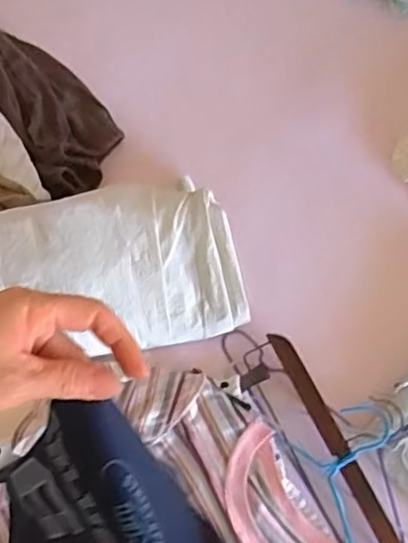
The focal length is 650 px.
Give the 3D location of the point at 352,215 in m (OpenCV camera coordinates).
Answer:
(0.211, -0.078, 0.956)

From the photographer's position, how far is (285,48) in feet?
3.65

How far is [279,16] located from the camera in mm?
1118

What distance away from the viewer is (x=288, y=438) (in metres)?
0.79

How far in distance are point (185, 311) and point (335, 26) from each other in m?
0.58

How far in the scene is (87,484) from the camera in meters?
0.35

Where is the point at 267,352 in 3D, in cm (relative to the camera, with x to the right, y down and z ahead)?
(7.9, 10.5, 83.4)

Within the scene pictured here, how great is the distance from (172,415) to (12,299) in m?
0.48

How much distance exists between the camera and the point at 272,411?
2.677 feet

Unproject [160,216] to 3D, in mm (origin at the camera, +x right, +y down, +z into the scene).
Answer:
(-56, -67, 814)

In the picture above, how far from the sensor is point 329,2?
1104mm

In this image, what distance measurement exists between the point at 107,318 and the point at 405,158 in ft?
2.33

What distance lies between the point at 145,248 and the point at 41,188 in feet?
0.53

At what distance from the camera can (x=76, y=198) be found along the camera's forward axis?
0.82m

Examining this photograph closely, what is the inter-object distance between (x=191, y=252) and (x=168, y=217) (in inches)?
2.09

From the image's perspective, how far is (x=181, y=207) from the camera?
82.7cm

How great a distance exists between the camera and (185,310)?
812 millimetres
